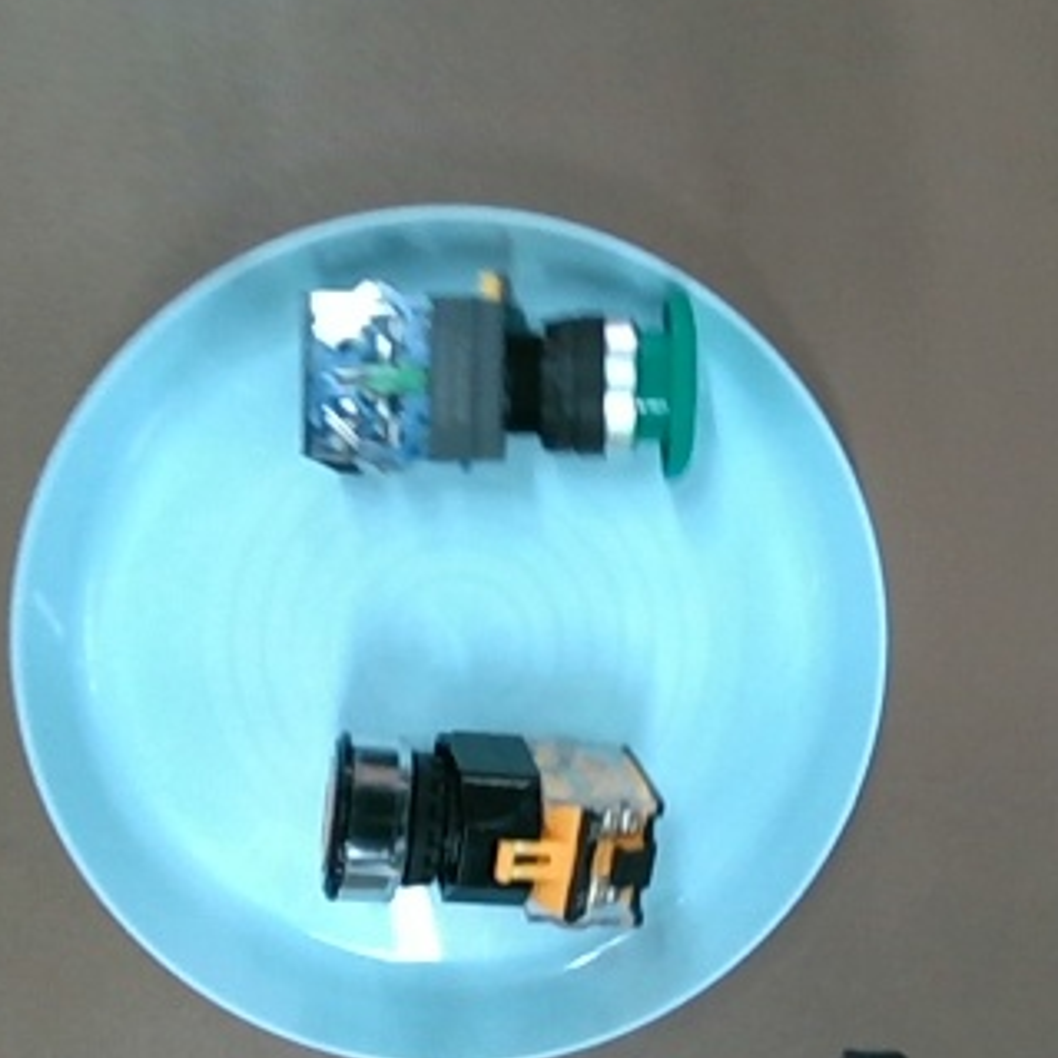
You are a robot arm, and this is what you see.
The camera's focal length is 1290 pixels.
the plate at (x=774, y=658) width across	18 centimetres
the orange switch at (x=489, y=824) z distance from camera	25 centimetres
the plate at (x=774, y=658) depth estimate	29 centimetres
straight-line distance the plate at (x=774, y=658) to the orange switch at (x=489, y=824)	8 centimetres
